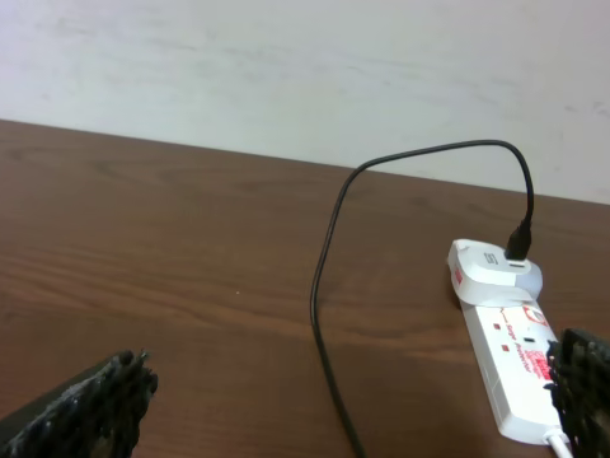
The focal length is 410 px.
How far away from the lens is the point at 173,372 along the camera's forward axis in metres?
0.288

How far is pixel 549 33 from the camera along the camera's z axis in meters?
0.480

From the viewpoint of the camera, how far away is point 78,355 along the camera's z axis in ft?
0.968

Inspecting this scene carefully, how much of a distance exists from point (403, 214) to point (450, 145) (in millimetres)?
139

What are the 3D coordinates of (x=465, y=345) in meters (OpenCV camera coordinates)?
(0.130, 0.094, 0.323)

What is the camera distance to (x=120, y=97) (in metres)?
0.601

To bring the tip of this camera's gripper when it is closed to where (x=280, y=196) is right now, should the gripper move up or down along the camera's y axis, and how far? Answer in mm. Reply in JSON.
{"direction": "up", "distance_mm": 74}

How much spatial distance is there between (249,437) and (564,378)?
212 mm

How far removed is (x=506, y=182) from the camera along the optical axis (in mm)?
598

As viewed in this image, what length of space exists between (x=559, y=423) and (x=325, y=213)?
41.2 centimetres

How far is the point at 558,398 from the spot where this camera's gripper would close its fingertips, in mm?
48

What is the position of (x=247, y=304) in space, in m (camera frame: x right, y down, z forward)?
(-0.047, 0.063, 0.348)

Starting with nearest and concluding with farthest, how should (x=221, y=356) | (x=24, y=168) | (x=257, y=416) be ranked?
(x=257, y=416), (x=221, y=356), (x=24, y=168)

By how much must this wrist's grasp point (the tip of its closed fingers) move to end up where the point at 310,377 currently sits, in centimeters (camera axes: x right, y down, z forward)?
(-0.2, 6.9, 19.5)

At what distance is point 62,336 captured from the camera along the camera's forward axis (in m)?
0.308

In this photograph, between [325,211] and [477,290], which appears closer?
[477,290]

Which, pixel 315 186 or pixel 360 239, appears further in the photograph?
pixel 315 186

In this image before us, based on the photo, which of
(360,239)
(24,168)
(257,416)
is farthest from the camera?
(24,168)

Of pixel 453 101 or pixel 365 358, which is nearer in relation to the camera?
pixel 365 358

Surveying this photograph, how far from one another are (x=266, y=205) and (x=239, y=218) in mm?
41

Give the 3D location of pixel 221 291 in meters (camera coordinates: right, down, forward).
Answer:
(-0.070, 0.054, 0.360)

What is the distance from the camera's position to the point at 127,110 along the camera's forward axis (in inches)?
23.97

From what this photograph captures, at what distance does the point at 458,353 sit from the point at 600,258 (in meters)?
0.265

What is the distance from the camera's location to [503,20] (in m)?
0.480

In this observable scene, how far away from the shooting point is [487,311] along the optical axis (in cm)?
32.3

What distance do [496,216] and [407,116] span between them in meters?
0.178

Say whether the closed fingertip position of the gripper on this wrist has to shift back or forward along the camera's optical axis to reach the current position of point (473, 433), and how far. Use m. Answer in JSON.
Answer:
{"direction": "forward", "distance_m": 0.164}
